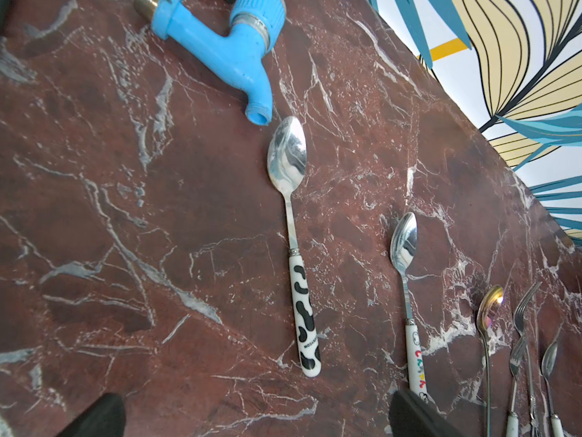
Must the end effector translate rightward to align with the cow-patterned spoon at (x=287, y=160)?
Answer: Yes
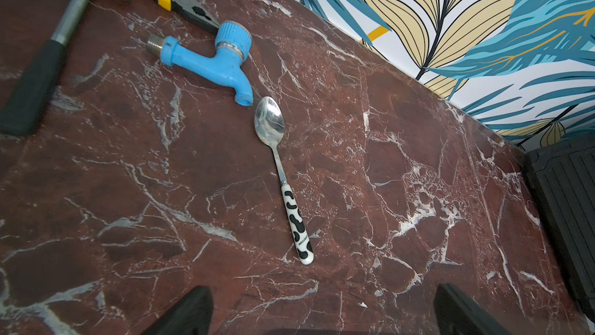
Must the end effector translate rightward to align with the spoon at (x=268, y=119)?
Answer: No
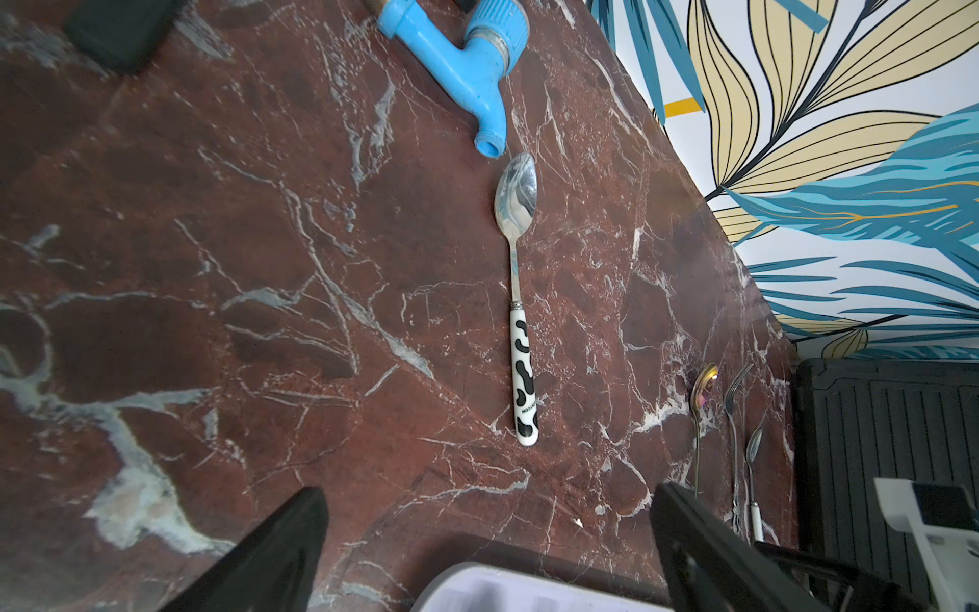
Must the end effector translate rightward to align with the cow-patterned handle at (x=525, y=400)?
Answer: Yes
